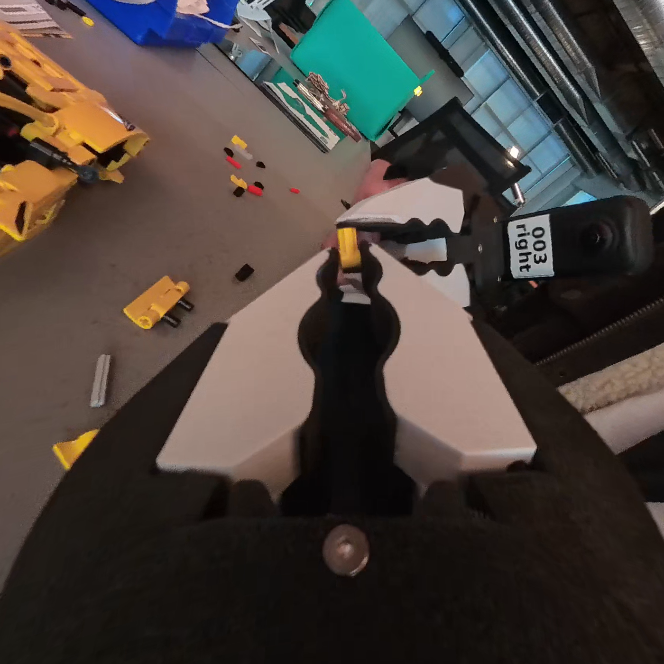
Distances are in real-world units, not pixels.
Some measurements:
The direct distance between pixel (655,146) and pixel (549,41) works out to 1.84 metres.
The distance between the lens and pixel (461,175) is 0.20 metres.
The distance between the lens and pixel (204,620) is 0.05 metres.
